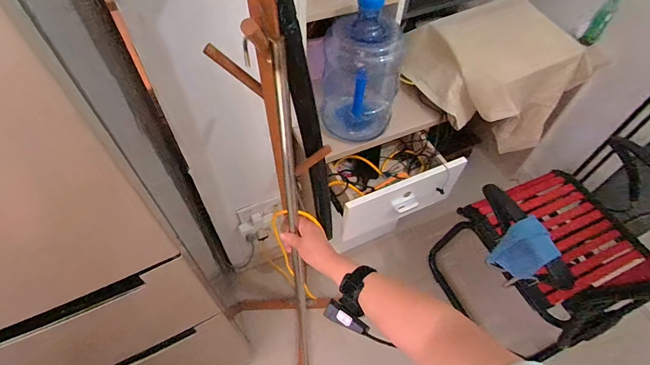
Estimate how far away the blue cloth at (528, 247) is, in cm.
96.3
